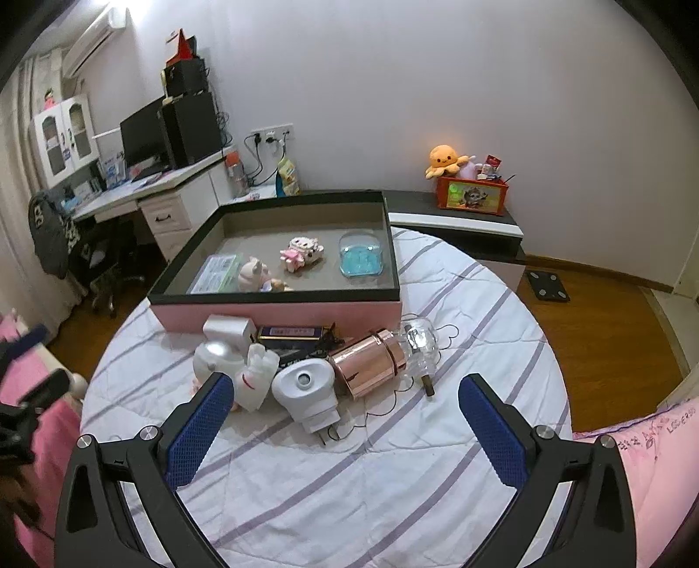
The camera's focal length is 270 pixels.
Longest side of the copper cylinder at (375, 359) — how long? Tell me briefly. I make the copper cylinder at (375, 359) about 2.1 inches.
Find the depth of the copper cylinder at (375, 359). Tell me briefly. 7.9 inches from the camera.
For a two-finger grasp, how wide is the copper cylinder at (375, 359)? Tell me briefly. 1.5 inches
